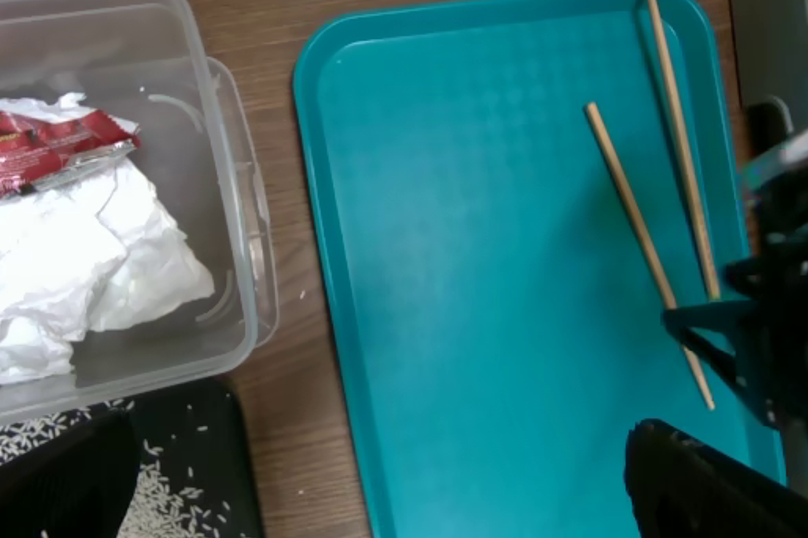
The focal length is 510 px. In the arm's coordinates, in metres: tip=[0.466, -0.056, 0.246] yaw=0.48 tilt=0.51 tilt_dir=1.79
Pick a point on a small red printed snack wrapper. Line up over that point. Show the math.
Small red printed snack wrapper: at (3, 143)
Spot straight below the gripper: (330, 321)
Offset right in the picture ≈ -0.185 m
Offset up in the picture ≈ 0.102 m
Picture right, in the arm's axes = (cos(yaw), sin(yaw)) = (cos(0.48), sin(0.48)) = (0.887, 0.462)
Picture up, in the arm's axes = (-sin(yaw), cos(yaw)) = (-0.462, 0.887)
Move = offset right × picture right + offset up × picture up = -0.185 × (0.887, 0.462) + 0.102 × (-0.462, 0.887) = (-0.211, 0.005) m
Target = tip + move = (0.466, -0.056) + (-0.211, 0.005) = (0.255, -0.051) m
Length of the move = √((-0.211)² + 0.005²) = 0.211 m
Already lined up (within 0.02 m)? 0.211 ≥ 0.02, so no
